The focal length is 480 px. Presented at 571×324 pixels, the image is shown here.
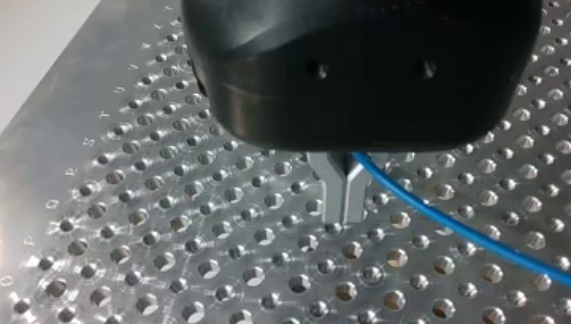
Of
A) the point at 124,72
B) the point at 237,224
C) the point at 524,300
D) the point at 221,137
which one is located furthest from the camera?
the point at 124,72

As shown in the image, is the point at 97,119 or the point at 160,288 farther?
the point at 97,119

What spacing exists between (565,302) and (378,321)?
0.258 ft

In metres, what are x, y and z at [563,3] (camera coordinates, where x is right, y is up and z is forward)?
(0.187, 0.106, 0.322)

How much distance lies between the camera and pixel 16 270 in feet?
0.70

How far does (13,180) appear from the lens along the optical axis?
0.804 ft

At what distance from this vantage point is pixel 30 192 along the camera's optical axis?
239 mm

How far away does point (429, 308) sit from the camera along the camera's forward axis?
194 millimetres

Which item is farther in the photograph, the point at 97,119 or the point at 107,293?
the point at 97,119

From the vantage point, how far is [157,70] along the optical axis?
29.2cm

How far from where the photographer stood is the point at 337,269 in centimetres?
20.7

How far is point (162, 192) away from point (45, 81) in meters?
0.11

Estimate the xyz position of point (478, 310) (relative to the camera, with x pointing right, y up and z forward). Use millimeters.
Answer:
(79, -61, 193)

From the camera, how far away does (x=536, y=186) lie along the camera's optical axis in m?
0.23

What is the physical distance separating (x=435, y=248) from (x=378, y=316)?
4.2cm

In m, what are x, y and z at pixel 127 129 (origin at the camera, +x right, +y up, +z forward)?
(-0.084, 0.017, 0.265)

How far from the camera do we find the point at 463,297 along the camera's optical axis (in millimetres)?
196

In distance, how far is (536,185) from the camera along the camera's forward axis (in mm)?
230

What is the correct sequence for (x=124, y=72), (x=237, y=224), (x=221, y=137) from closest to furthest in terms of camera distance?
1. (x=237, y=224)
2. (x=221, y=137)
3. (x=124, y=72)

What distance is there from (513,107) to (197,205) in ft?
0.58

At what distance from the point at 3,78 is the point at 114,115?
113 mm

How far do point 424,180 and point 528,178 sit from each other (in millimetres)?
51

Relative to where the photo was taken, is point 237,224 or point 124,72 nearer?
point 237,224
